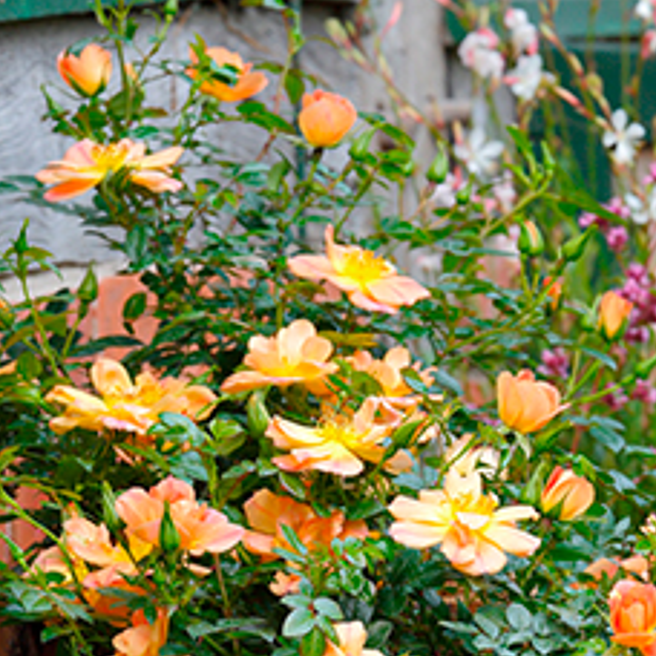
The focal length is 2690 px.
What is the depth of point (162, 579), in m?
1.190
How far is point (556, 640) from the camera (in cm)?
120.4
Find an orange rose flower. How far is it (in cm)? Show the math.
Pixel: (128, 401)
Endpoints: (50, 401), (211, 395)
Apparent size = √((211 − 50)² + (401 − 395)²) = 161 px
Actual size ≈ 7.5 cm
Distance = focal length × actual size / apparent size = 2690 × 7.5 / 161 = 125.3 cm
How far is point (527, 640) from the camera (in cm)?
120.1
